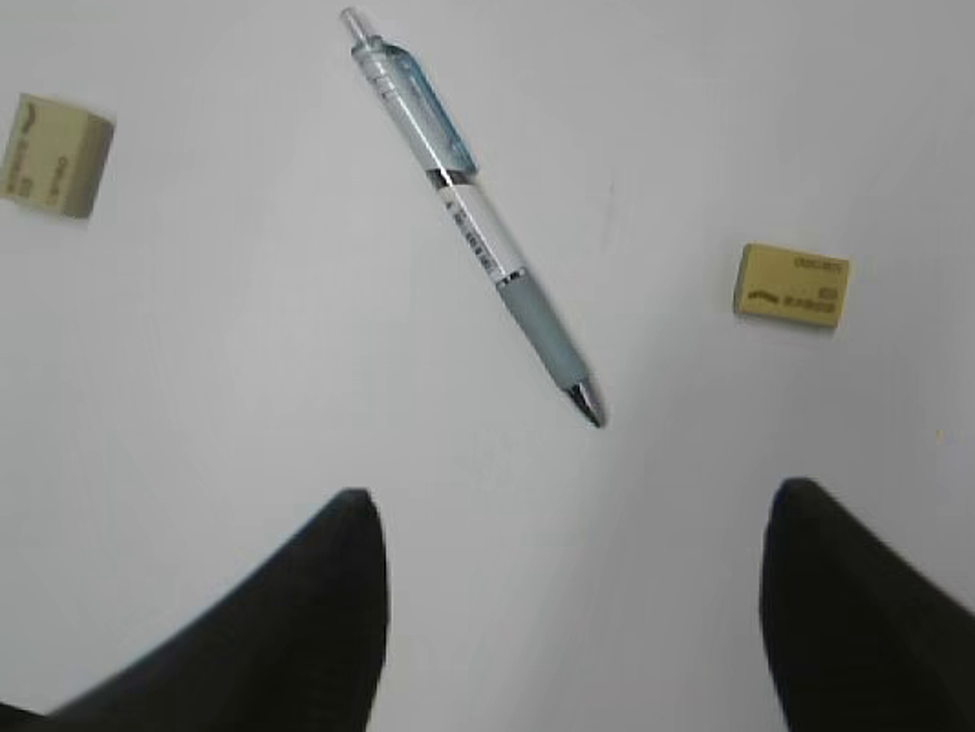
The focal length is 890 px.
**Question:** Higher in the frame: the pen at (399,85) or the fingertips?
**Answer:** The pen at (399,85).

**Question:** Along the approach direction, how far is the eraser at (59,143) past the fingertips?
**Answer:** 0.171 m.

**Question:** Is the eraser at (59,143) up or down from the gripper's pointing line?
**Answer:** Up.

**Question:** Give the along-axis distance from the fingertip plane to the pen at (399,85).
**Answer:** 0.182 m.

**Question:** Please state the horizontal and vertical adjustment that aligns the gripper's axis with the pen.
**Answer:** 0.050 m left; 0.039 m up.

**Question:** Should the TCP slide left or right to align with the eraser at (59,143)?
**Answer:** Left.

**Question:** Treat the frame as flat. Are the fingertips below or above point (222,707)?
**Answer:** Above.

